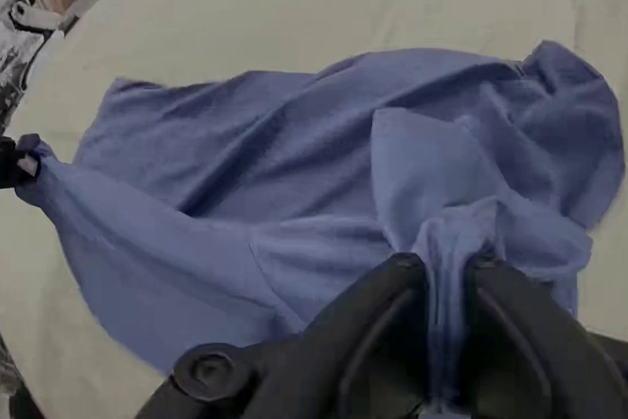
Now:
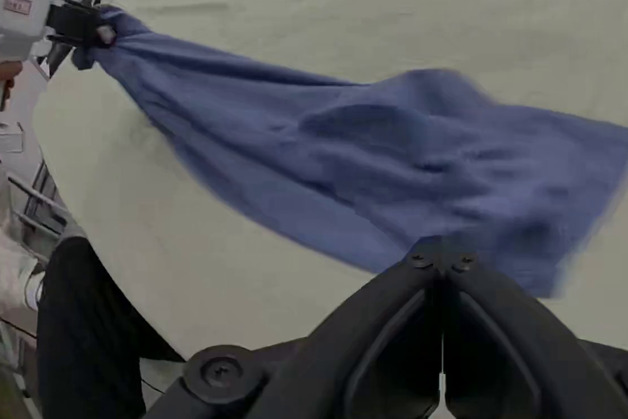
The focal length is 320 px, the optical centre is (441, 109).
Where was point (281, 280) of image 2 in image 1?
out of view
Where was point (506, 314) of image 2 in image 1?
on the gripper
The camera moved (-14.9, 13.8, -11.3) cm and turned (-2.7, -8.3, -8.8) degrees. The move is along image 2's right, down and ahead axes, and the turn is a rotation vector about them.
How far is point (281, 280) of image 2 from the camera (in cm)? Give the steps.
Match in image 1: out of view, so can't triangulate
Estimated depth ≈ 21.1 cm
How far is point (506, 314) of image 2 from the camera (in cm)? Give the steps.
Match in image 1: it moves with the camera, so can't triangulate
Estimated depth ≈ 7.0 cm
